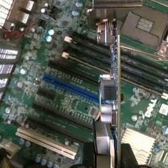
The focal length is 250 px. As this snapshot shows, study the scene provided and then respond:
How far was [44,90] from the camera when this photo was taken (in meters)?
0.348

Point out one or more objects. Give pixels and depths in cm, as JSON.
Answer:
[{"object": "gpu", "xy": [111, 103], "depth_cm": 14.9}, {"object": "processor socket", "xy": [145, 31], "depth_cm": 33.2}, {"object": "motherboard", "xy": [43, 45], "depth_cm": 34.5}]

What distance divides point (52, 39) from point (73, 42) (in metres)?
0.032

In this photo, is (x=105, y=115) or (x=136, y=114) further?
(x=136, y=114)

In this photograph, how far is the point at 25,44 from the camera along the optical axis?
13.67 inches

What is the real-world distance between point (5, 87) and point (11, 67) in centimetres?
2.9

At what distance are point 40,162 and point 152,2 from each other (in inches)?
10.39

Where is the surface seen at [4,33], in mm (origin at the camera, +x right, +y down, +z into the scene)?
(-99, -62, 311)

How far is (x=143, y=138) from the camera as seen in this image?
1.107 ft

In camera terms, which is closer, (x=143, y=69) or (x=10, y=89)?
(x=143, y=69)

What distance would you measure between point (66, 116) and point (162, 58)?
15.0 centimetres

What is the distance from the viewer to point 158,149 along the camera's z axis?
1.119ft

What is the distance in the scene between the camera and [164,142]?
34.2 cm

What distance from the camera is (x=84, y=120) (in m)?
0.348

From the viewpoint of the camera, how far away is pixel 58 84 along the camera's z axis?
13.38 inches

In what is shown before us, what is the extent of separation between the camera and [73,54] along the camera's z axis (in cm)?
33.5

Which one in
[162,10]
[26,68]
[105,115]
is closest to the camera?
[105,115]

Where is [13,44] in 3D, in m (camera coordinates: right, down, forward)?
(-0.090, -0.051, 0.322)
